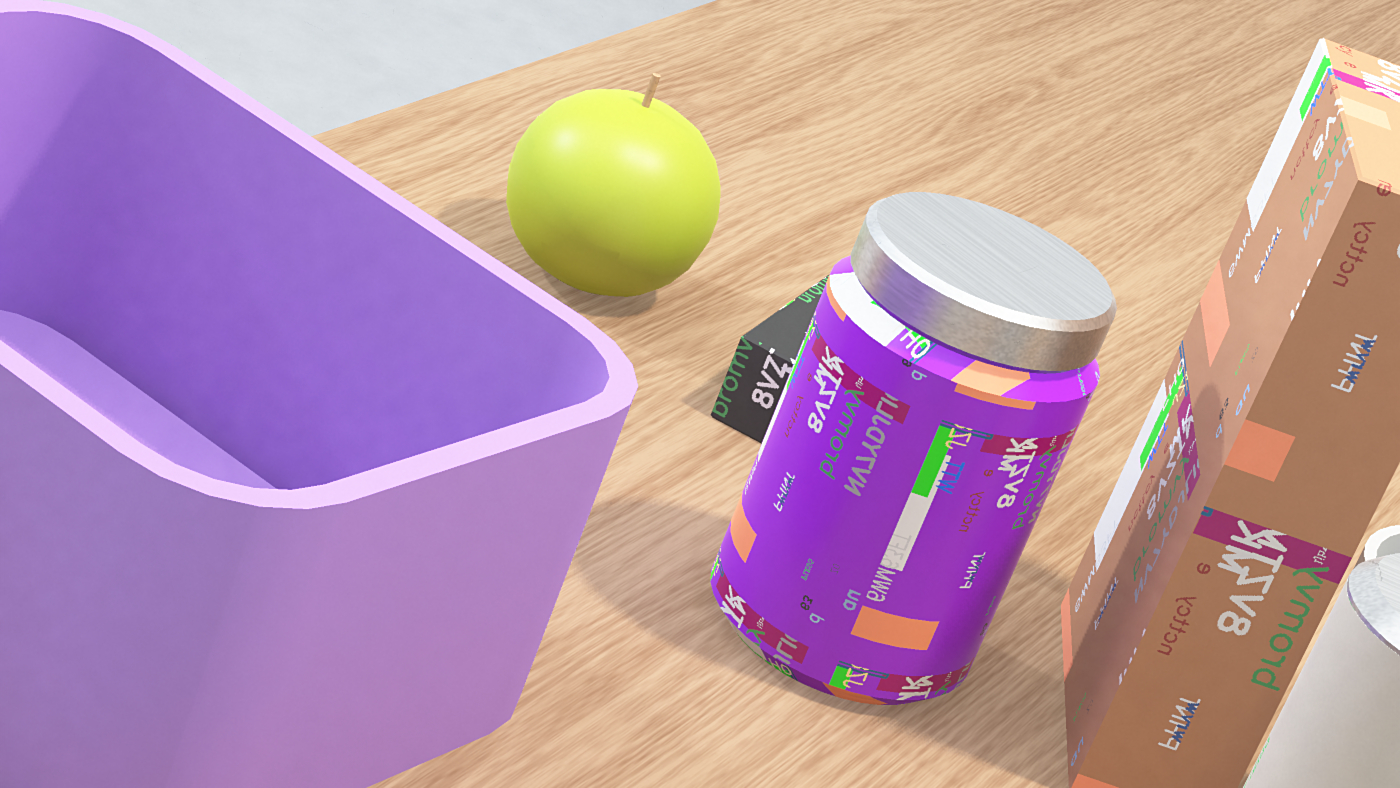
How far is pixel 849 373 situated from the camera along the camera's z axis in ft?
2.661

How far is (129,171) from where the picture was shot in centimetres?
84.2

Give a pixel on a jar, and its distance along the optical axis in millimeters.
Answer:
(912, 449), 807 millimeters

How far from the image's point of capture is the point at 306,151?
80.8cm

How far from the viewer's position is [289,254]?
817mm

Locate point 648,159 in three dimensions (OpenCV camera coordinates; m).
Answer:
(-0.015, -0.067, 0.970)

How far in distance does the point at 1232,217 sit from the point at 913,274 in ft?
1.571

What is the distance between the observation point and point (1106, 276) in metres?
1.157

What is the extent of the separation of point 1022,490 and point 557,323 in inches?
4.98

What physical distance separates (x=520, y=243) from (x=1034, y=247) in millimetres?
228

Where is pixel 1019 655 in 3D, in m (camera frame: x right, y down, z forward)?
(0.085, 0.069, 0.896)

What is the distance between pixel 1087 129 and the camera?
4.212 feet

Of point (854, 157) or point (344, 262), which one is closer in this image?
point (344, 262)

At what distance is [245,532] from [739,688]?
206 millimetres

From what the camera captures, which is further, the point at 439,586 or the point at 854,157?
the point at 854,157

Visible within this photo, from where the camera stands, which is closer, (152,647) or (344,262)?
(152,647)

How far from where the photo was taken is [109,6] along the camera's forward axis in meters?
3.130

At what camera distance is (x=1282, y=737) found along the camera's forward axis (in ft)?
2.283
